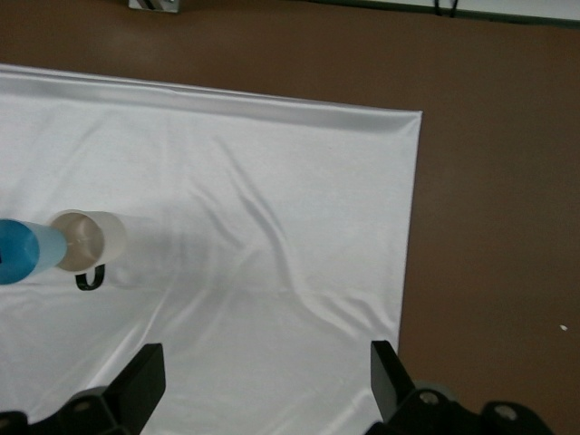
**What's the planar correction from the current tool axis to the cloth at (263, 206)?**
left 0.034 metres; up 0.031 metres

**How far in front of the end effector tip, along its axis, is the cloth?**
0.442 metres

